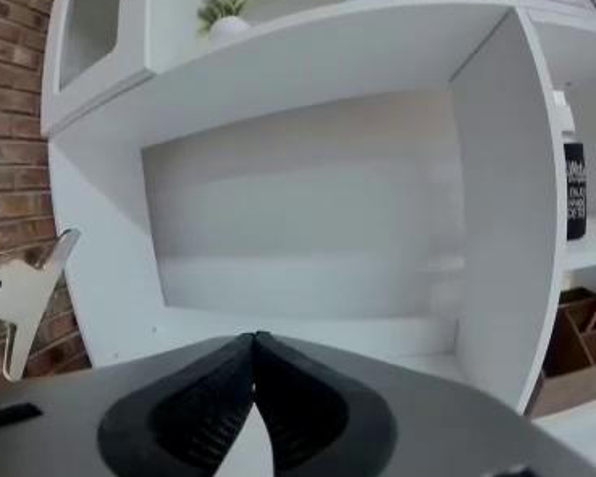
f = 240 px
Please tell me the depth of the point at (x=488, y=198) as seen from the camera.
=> 30.6 cm.
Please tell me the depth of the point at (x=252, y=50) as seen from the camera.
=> 21.7 cm.
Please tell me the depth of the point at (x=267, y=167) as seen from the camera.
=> 55.3 cm.
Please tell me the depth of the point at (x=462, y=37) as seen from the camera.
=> 21.3 cm.
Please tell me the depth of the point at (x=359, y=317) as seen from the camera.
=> 58.0 cm.
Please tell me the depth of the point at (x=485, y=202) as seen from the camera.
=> 31.7 cm.
